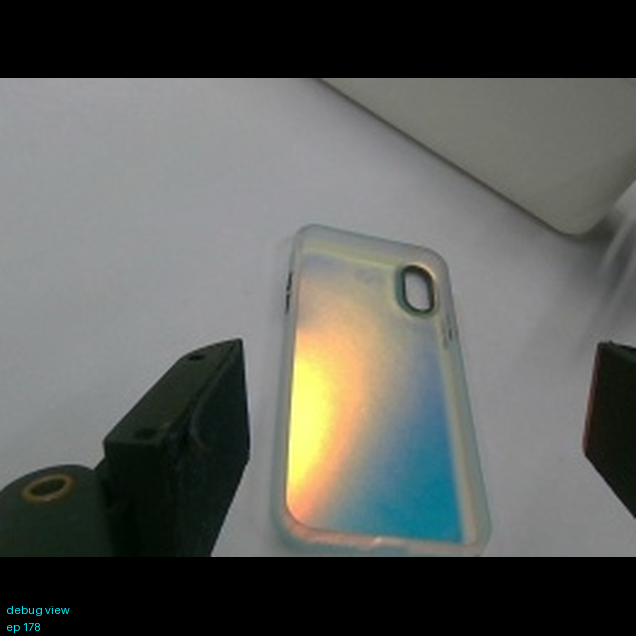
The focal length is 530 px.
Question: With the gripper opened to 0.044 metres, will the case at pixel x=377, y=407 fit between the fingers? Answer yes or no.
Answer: no

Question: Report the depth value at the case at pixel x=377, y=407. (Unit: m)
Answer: 0.205 metres

